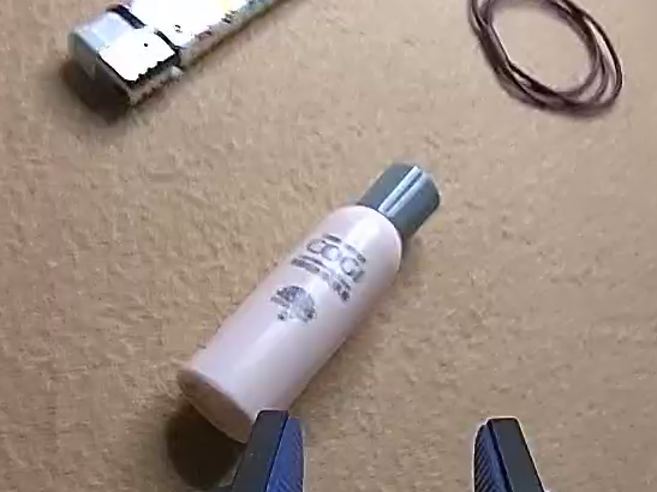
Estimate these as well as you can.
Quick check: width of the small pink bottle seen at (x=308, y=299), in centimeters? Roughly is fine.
2 centimeters
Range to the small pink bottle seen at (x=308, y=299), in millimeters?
That's 142 millimeters.
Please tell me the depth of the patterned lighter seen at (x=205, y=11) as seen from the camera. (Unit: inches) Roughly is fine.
Roughly 7 inches from the viewpoint.
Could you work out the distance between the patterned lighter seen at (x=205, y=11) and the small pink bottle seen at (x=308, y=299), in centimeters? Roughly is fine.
8 centimeters or so.
